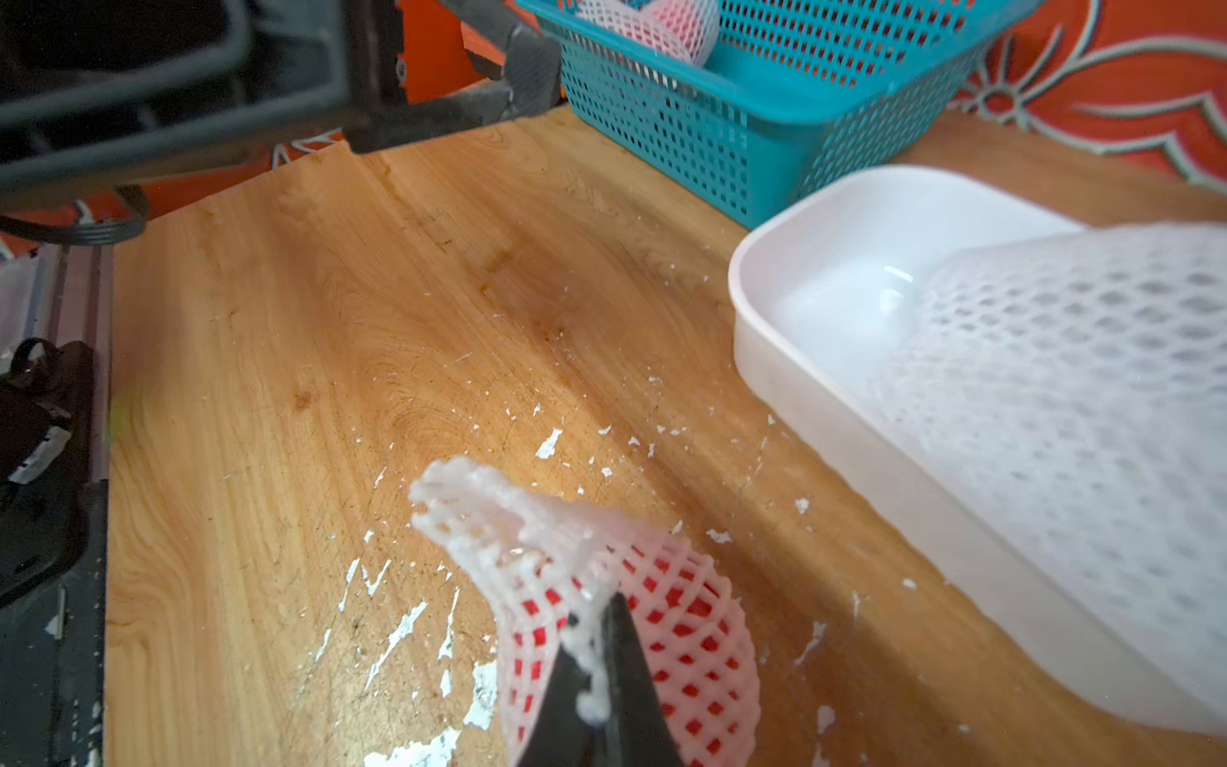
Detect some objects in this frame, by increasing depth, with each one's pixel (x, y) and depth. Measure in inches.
- teal plastic basket: [819, 129], 9.8 in
- white plastic tray: [823, 292], 11.3 in

